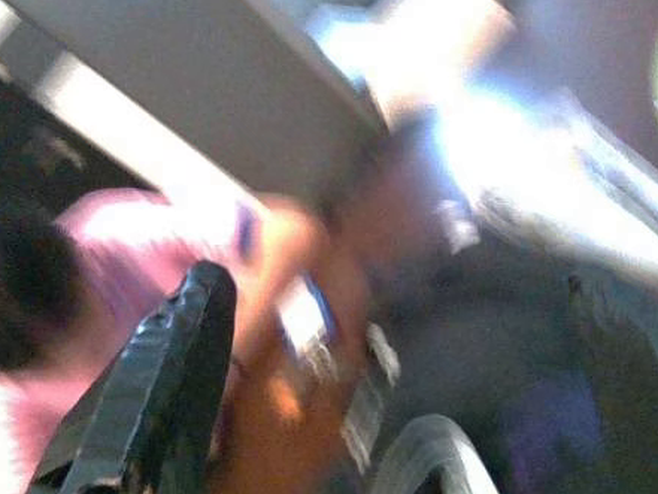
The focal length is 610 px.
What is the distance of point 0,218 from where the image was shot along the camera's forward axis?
0.616m

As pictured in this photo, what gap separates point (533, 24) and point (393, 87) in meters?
0.307

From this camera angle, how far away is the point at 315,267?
78.1 cm

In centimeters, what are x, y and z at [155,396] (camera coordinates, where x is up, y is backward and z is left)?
(-1.7, -7.1, 2.0)

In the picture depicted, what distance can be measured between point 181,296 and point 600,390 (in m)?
0.066

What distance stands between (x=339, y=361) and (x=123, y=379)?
51.8 cm

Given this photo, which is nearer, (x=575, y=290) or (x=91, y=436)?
(x=91, y=436)

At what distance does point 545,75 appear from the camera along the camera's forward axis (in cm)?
61.1

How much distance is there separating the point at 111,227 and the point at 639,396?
0.802m

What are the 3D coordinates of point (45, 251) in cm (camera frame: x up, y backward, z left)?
(-0.4, -62.1, 28.9)

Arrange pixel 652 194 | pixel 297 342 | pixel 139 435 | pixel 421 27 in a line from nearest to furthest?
pixel 139 435
pixel 652 194
pixel 297 342
pixel 421 27

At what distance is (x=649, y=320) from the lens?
8.4 cm

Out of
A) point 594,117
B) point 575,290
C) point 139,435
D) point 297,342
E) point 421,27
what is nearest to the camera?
point 139,435

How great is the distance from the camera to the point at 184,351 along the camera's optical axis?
0.079m

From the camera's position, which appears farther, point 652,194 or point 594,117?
point 594,117

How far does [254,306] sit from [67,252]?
0.222 m

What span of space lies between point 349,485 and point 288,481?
9.9 cm

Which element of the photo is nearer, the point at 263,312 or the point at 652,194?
the point at 652,194

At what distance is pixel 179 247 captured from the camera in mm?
807

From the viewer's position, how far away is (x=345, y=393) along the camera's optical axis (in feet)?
1.752

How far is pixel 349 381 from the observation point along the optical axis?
0.541 m

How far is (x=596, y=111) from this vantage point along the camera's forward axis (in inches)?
20.13

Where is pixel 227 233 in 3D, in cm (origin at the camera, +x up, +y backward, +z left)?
(1.8, -80.0, 13.3)
